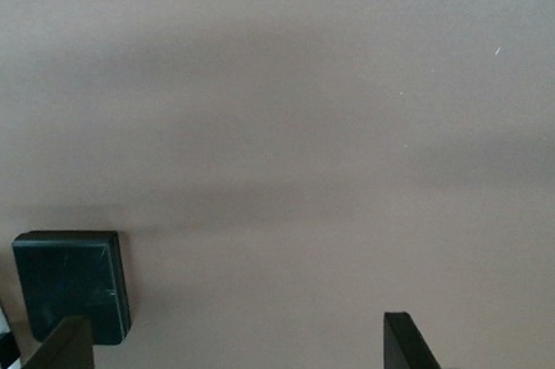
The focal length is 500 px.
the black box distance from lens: 0.34 meters
